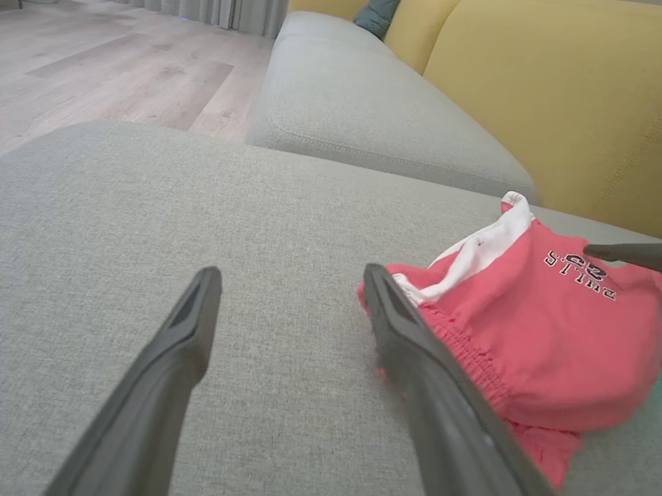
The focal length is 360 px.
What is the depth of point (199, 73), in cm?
194.1
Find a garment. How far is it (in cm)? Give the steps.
Location: (545, 317)
Endpoints: (487, 226), (632, 413)
Size in pixels = √((632 − 487)² + (413 − 226)²) = 237 px
True size ≈ 14.6 cm
Distance from the camera = focal length × true size ÷ size in pixels = 360 × 14.6 ÷ 237 = 22.2 cm
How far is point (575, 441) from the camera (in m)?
0.18
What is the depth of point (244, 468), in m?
0.16
